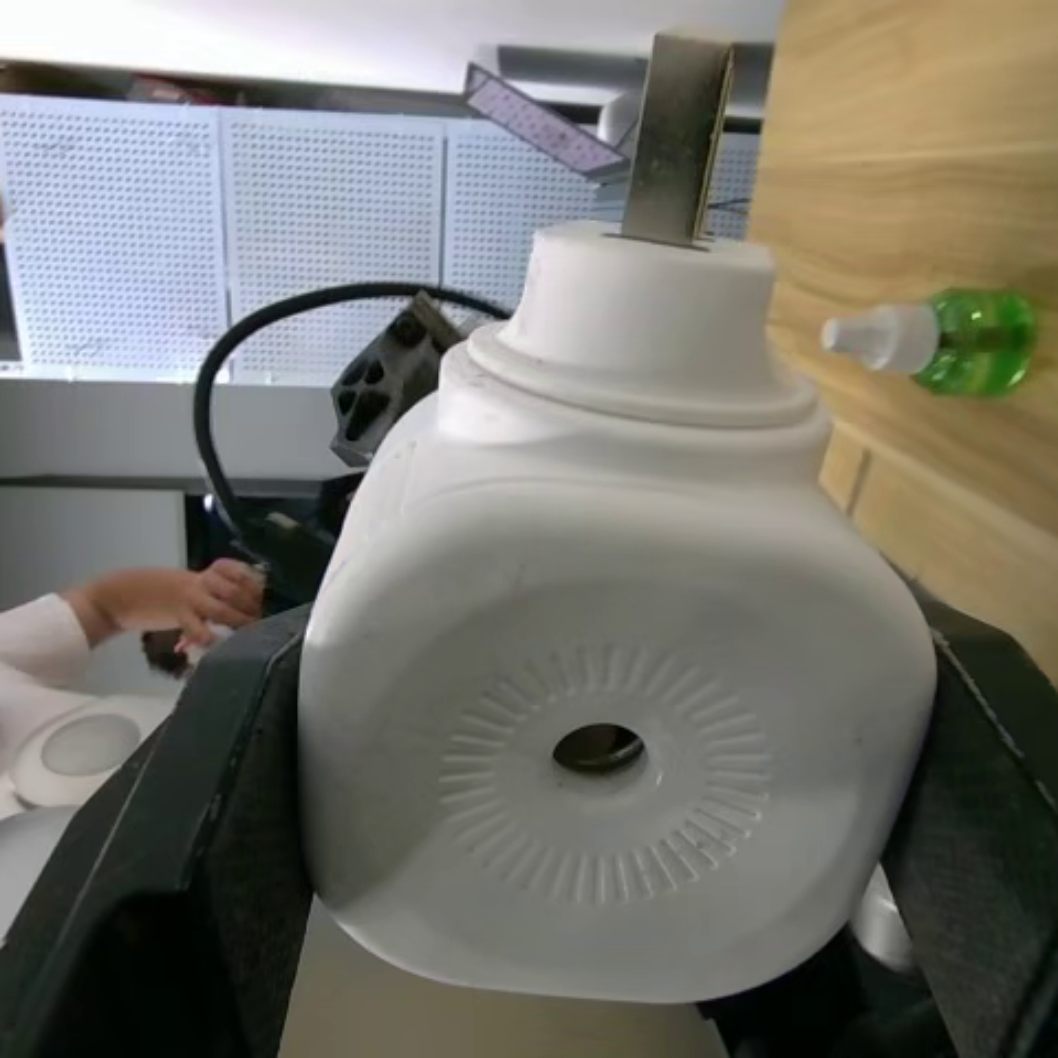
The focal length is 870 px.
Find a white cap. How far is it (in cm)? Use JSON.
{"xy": [898, 336], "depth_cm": 34.6}
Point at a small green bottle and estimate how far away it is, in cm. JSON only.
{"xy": [962, 342], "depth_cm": 34.6}
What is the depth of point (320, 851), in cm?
8.0
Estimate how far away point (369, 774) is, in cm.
7.6
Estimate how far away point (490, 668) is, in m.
0.073
